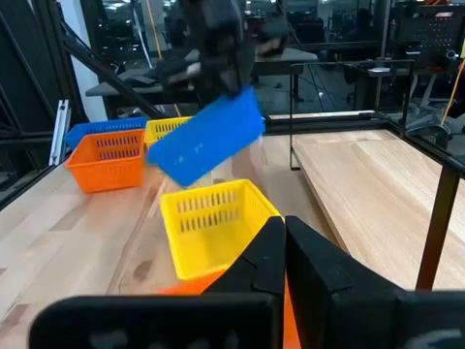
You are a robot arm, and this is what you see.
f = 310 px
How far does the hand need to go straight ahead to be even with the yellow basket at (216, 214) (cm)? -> about 26.3 cm
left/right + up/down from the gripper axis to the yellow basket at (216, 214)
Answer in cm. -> 6.0 cm left, 13.2 cm down
